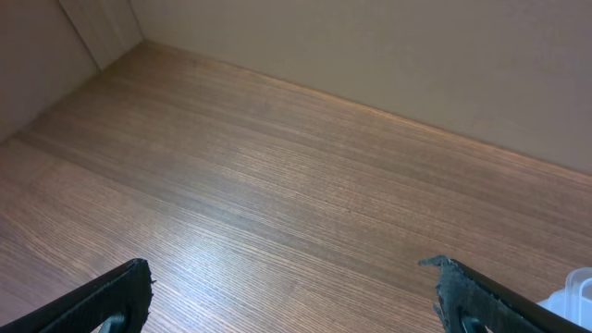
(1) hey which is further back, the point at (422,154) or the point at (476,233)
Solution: the point at (422,154)
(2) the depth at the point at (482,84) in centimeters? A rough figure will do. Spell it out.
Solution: thirty-six centimetres
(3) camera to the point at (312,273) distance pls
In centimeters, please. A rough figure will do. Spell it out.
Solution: thirty-two centimetres
